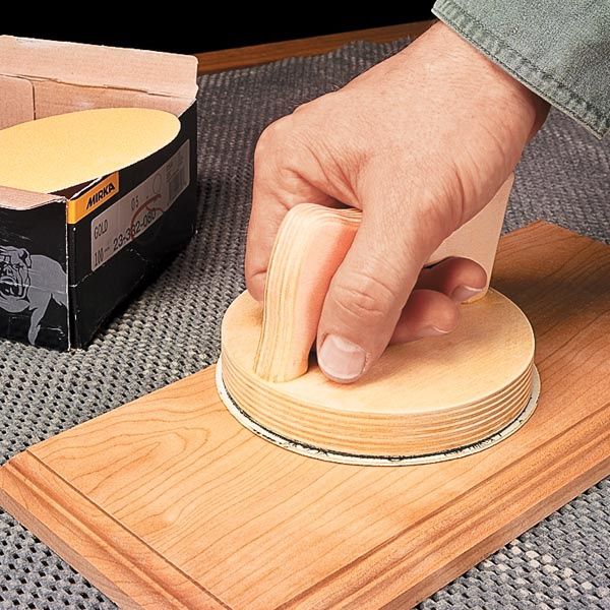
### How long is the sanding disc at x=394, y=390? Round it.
6 inches

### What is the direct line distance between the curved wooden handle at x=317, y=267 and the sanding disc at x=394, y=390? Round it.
3 inches

